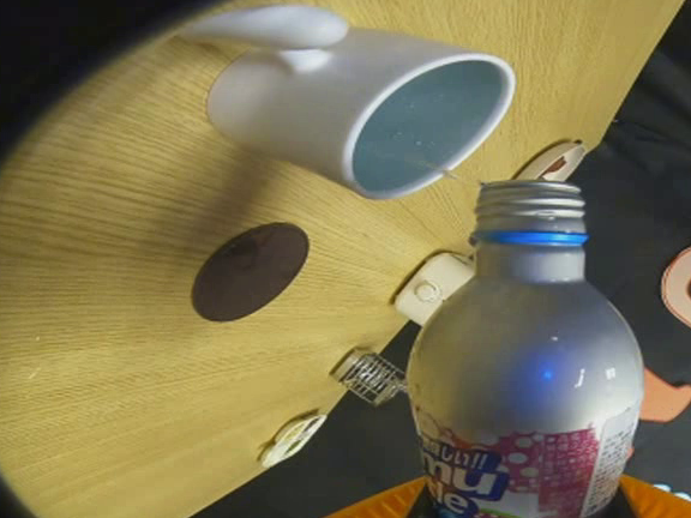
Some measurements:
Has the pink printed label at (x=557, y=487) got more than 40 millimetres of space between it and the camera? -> Yes.
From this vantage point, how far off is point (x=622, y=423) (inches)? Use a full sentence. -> From where the picture was taken, point (x=622, y=423) is about 3 inches away.
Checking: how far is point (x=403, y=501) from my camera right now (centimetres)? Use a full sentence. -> The distance between the lens and point (x=403, y=501) is 10 centimetres.
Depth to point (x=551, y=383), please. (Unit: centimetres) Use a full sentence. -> Looking through the camera, point (x=551, y=383) is about 7 centimetres away.
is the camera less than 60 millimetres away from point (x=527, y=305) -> No.
